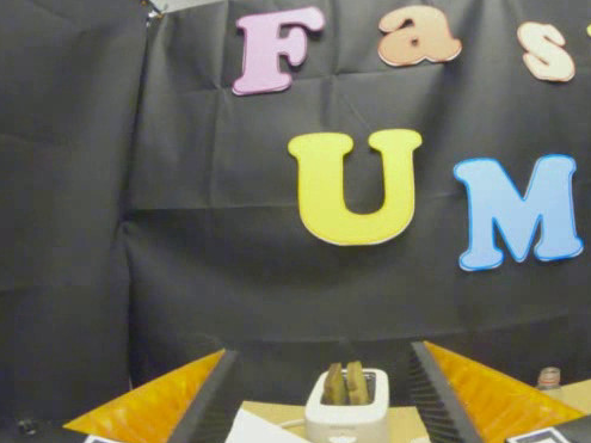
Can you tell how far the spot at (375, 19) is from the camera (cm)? 102.1 centimeters
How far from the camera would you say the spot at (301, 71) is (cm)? 105.9 centimeters
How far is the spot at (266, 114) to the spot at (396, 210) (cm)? 48.7 centimeters
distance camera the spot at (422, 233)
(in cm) 90.3 centimeters
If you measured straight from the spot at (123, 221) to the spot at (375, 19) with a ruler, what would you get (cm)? 107.1 centimeters
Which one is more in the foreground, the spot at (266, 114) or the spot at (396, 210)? the spot at (396, 210)
